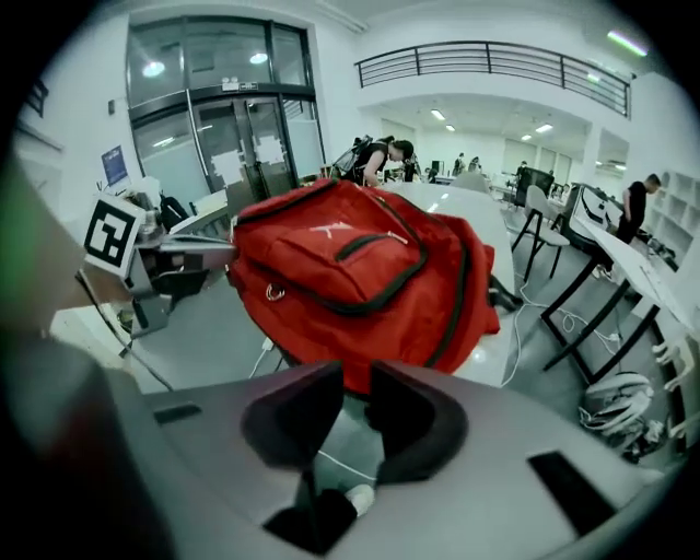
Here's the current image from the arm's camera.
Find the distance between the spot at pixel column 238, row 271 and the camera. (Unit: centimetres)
24.7

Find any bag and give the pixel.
column 360, row 273

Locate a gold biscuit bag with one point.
not visible

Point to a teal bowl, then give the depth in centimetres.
no teal bowl in view

